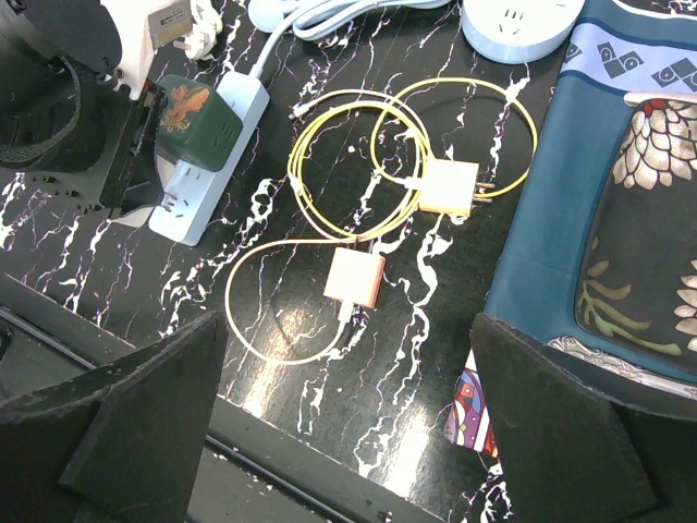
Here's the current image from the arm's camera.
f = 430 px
<question>If a tape measure were stretched from the green block at (199, 125) to the yellow plug at (449, 184), which way would it unroll in the image, left or right?
1. left 2. right</question>
<answer>2</answer>
<question>Is the green block at (199, 125) the wrong answer to 'which is more to the left in this image, the green block at (199, 125) or the yellow plug at (449, 184)?'
1. no 2. yes</question>
<answer>1</answer>
<question>Is the right half of the image free of the part of the blue cloth at (621, 51)?
1. yes 2. no</question>
<answer>2</answer>
